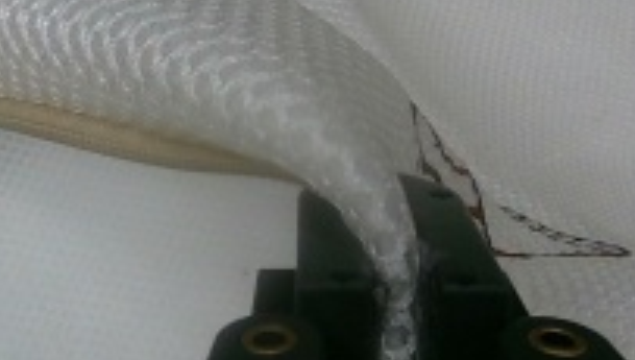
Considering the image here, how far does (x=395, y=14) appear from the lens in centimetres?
28.8

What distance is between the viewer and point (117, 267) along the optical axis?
23.0 cm

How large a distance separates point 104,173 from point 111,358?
6.6 centimetres

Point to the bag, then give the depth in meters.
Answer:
(32, 298), 0.222 meters

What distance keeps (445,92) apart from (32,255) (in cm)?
16.7

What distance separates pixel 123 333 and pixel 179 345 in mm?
19

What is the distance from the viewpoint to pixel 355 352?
8.1 cm

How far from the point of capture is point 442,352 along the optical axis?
0.259 feet

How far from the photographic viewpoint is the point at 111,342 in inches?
8.65

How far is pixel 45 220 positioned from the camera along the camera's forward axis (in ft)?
0.767

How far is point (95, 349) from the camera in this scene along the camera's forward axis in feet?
0.716

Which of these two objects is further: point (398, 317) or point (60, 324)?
point (60, 324)

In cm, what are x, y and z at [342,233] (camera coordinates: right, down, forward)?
(0.3, 0.7, 9.3)

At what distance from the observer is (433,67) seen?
0.279m

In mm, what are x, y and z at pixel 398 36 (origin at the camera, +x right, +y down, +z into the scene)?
(33, -59, 284)

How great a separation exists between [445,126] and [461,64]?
3.1 centimetres

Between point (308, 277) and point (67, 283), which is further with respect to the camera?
point (67, 283)

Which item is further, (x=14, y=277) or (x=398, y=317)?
(x=14, y=277)
